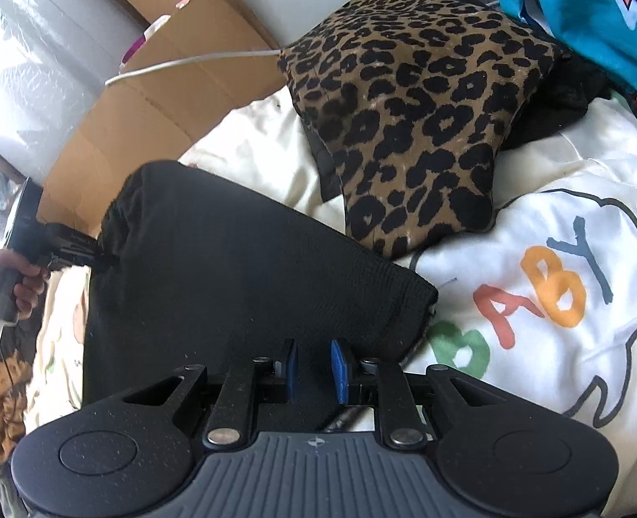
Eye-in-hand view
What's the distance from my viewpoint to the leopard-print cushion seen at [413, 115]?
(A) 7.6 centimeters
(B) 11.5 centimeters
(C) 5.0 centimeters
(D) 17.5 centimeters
D
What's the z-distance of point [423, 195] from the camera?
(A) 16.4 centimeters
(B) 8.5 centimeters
A
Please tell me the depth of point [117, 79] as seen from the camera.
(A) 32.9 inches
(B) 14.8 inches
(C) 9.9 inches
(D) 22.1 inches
B
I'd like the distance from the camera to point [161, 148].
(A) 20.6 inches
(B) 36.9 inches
A
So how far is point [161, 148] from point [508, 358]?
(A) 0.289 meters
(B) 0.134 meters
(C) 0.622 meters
C
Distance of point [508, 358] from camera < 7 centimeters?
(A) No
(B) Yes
A
